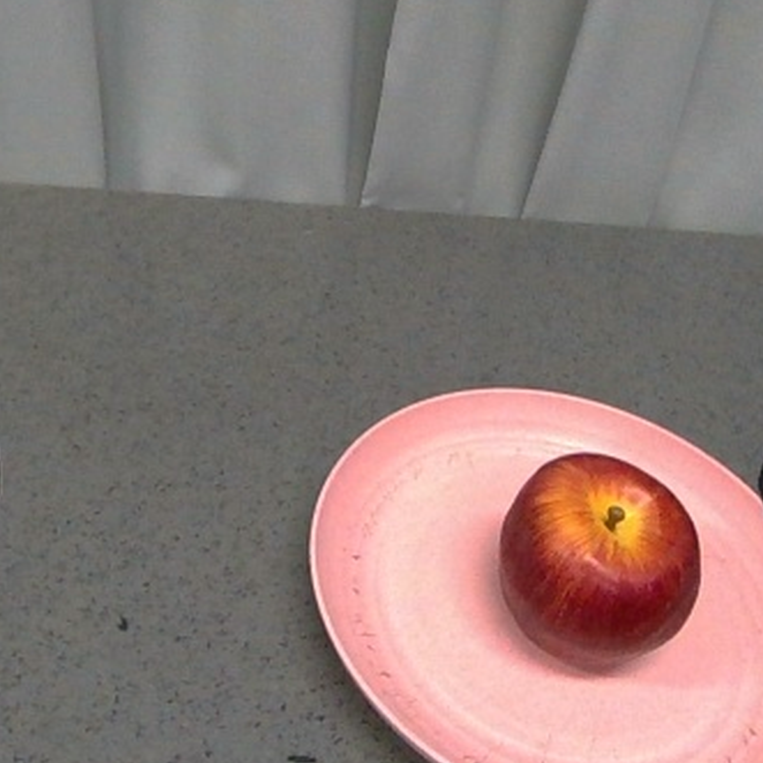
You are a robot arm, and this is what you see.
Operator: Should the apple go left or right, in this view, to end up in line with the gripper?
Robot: Left
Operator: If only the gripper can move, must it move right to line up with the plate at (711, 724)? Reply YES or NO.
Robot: YES
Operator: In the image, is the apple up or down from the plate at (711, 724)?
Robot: Up
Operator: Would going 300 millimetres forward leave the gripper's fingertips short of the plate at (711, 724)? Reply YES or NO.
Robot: NO
